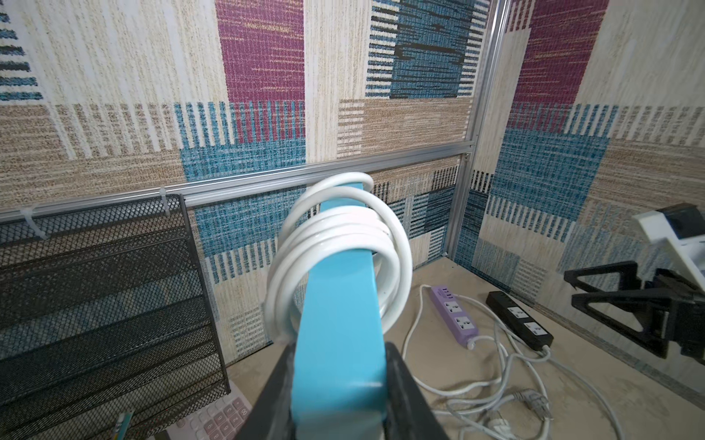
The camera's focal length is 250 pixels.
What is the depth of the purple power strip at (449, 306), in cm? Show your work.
Actual size ≈ 15.0 cm
Endpoints: (436, 286), (469, 338)
Size in the image = √((469 − 436)² + (338 − 286)²) = 62 px
Depth = focal length × actual size ÷ size in the image = 250 × 15.0 ÷ 62 = 60.5 cm
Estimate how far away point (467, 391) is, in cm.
48.9
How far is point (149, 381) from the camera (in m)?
0.406
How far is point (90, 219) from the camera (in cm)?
31.1
